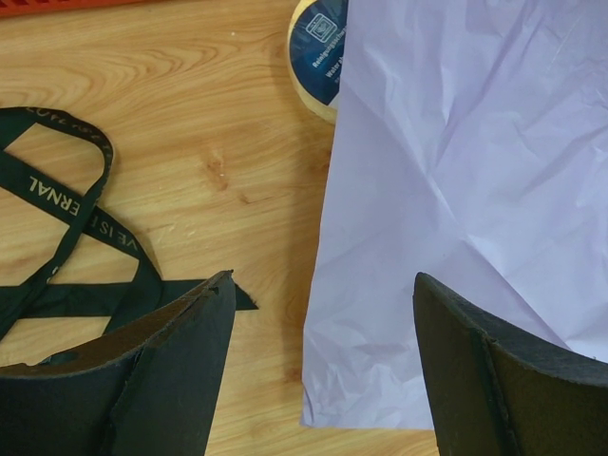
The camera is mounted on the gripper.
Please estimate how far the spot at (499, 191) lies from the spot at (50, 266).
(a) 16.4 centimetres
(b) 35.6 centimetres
b

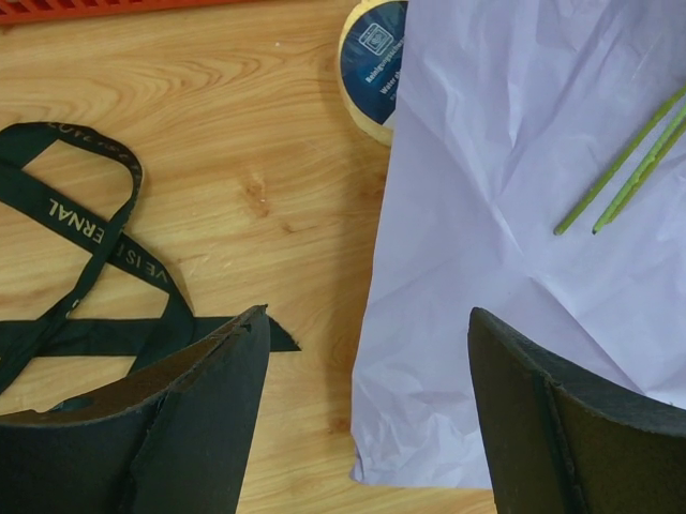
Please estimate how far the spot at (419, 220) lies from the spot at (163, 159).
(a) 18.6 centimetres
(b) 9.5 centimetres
a

